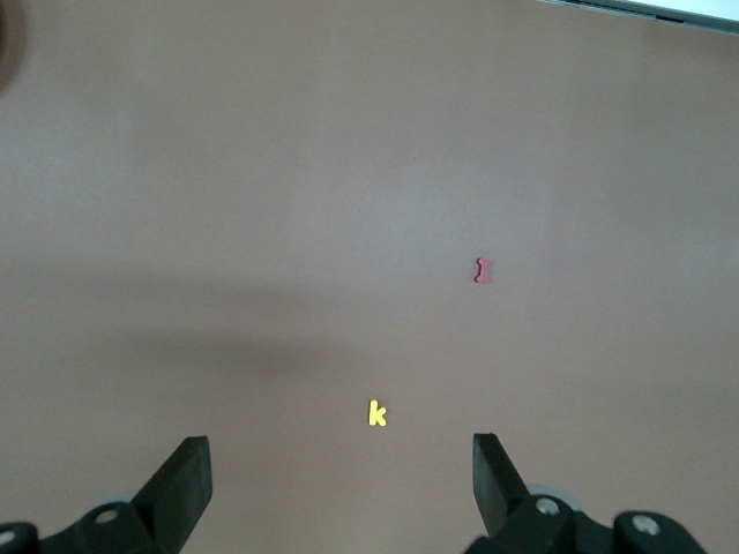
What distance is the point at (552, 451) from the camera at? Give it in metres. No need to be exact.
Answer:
Approximately 0.60 m
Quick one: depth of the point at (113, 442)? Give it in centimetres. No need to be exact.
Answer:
Approximately 57 cm
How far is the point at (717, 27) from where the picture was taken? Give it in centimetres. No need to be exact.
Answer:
Approximately 56 cm
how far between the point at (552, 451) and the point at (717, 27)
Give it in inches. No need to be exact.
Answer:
Approximately 23 in
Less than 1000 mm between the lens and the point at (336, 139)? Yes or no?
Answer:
Yes
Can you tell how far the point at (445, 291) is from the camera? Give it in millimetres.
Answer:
Approximately 575 mm
